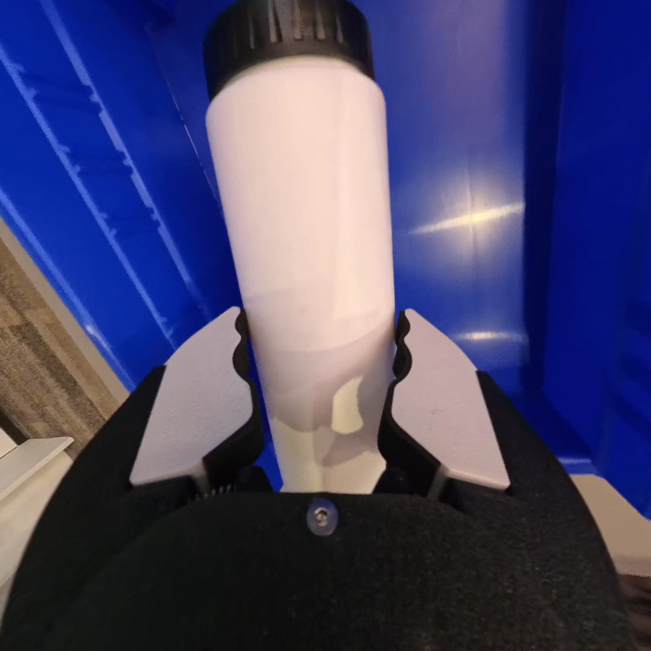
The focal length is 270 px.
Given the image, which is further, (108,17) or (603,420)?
(603,420)

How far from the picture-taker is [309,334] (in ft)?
0.357

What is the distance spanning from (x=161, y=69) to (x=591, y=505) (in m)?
0.440

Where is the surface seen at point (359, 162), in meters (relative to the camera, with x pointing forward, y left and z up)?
(0.091, -0.011, 0.054)

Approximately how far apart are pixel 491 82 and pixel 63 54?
0.179 meters

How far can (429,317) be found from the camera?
0.610ft

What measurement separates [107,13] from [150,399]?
0.562ft

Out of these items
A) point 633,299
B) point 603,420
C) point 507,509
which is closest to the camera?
point 507,509

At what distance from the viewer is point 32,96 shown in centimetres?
9.3

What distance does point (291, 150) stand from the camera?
8.5 centimetres

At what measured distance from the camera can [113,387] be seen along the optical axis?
0.278 meters

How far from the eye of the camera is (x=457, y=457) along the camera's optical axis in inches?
2.51

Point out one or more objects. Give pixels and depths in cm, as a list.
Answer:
- white bottle (299, 218): 9.2 cm
- ribbed black lid (289, 38): 7.8 cm
- blue bin (493, 176): 14.3 cm

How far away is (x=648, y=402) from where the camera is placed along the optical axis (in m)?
0.115

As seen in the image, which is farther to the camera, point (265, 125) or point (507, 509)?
point (265, 125)

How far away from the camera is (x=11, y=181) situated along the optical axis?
8.7cm

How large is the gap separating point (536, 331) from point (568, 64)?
0.439 ft

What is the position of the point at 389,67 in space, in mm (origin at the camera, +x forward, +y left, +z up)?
(131, -30, 124)
